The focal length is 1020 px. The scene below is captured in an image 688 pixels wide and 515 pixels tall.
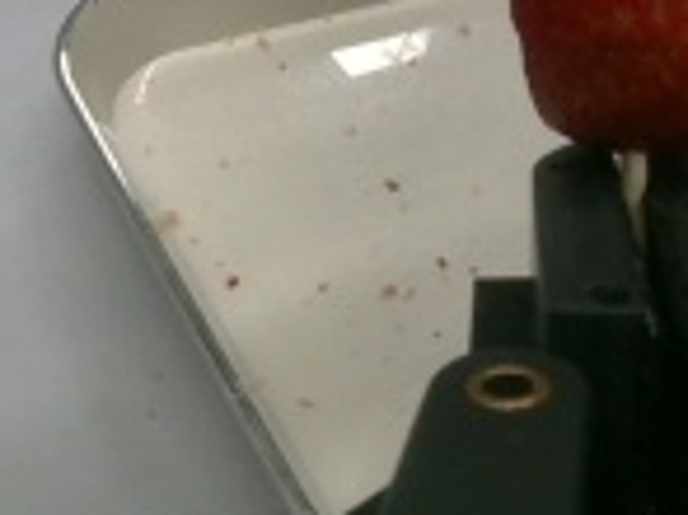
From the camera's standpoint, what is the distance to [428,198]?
0.201 meters

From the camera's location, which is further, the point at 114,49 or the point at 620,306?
the point at 114,49

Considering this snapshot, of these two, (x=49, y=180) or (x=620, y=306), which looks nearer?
(x=620, y=306)

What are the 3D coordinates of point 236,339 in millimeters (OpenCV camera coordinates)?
(-17, 13, 177)

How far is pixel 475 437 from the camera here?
6.6 centimetres

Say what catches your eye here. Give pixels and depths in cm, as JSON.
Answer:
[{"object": "tray", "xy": [226, 39], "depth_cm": 22.8}]

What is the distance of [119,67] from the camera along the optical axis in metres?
0.214

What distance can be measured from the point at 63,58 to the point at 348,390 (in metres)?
0.082

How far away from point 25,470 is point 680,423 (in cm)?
11.5

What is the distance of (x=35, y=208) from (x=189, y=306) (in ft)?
0.165

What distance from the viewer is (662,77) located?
84mm

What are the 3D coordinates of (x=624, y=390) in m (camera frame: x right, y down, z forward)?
(0.022, 0.010, 0.076)

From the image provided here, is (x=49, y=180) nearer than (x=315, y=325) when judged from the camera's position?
No

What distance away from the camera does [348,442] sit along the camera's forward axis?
6.53 inches

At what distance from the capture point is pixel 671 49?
0.082 metres

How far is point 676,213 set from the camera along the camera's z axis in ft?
0.281

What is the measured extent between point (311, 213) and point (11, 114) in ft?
0.210

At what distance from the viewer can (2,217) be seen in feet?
0.638
